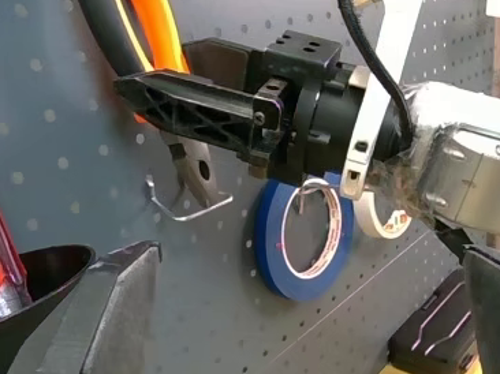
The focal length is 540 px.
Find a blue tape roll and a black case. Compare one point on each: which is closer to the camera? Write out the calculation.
Blue tape roll: at (298, 285), depth ~ 41.9 cm
Black case: at (432, 347), depth ~ 57.3 cm
Compare the depths: 41.9 < 57.3
Answer: blue tape roll
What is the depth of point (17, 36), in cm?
24.7
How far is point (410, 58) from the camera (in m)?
0.530
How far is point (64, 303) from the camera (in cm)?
9.7
